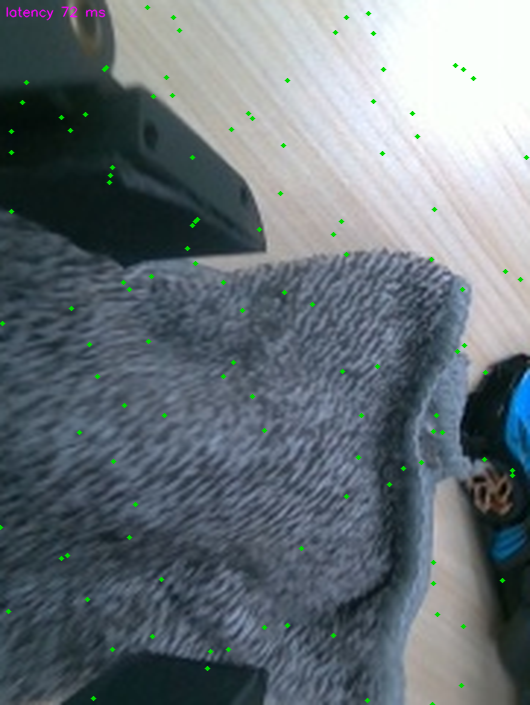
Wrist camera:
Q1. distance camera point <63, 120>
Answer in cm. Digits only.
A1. 7

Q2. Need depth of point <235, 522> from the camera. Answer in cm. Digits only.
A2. 12

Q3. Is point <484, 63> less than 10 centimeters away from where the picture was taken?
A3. No

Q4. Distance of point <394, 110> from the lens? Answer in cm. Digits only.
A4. 19

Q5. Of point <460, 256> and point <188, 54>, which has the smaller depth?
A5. point <188, 54>

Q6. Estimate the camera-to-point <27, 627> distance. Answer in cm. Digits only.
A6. 10

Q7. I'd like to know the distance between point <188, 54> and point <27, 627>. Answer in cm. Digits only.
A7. 13

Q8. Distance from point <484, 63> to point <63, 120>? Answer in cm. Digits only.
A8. 19

